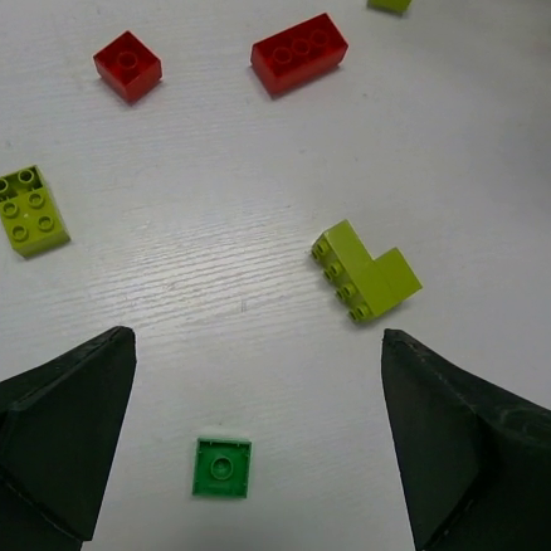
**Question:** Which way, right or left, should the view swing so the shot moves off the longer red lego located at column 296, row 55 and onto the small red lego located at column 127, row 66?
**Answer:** left

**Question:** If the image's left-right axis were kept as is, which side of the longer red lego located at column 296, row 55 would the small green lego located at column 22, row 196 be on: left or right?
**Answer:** left

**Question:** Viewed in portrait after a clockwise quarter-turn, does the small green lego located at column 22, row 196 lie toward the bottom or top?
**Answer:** top

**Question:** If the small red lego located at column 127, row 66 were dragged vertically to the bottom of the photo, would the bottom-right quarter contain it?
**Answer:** no

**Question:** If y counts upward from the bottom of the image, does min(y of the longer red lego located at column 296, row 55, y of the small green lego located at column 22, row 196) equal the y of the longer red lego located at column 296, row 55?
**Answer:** no

